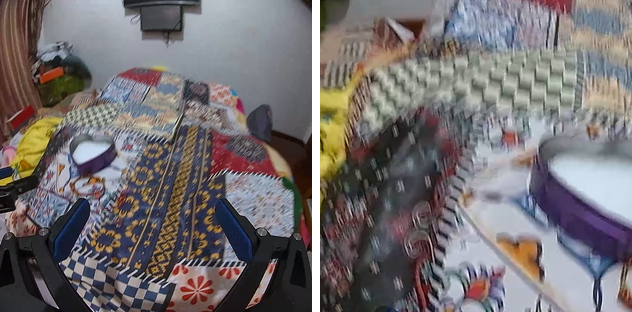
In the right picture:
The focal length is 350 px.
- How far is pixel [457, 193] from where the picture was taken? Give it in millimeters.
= 249
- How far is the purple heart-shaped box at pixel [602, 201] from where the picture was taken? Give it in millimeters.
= 202
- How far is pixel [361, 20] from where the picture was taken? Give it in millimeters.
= 1623
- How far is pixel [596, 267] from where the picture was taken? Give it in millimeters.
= 190
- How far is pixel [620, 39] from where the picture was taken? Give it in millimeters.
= 648
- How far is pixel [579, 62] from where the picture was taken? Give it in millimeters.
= 381
